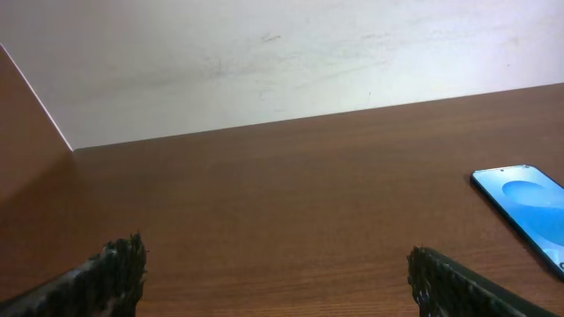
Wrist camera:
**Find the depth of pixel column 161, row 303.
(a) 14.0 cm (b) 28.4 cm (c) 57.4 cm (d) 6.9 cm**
(b) 28.4 cm

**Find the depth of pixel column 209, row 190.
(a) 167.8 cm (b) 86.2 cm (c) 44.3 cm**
(c) 44.3 cm

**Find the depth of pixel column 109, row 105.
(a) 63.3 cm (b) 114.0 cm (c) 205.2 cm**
(a) 63.3 cm

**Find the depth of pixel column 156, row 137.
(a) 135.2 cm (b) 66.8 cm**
(b) 66.8 cm

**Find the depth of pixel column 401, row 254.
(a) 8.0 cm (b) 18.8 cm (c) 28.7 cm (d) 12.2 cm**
(c) 28.7 cm

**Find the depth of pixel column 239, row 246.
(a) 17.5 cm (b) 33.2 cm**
(b) 33.2 cm

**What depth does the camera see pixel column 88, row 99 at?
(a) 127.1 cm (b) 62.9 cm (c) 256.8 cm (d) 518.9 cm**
(b) 62.9 cm

